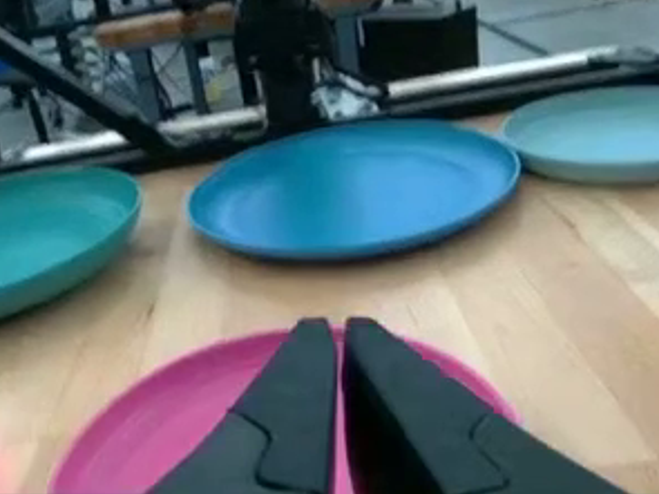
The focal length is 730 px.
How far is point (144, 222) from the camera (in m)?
0.62
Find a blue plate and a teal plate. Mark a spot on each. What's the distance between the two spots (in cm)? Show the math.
Blue plate: at (358, 188), depth ≈ 58.8 cm
Teal plate: at (610, 135), depth ≈ 59.9 cm
Gap across the image ≈ 21.6 cm
Depth gap = 59.9 - 58.8 = 1.1 cm
Straight-line distance = sqrt(gap across the image^2 + depth gap^2) = sqrt(21.6^2 + 1.1^2) = 21.6 cm
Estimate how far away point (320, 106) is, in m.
0.74
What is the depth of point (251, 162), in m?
0.66
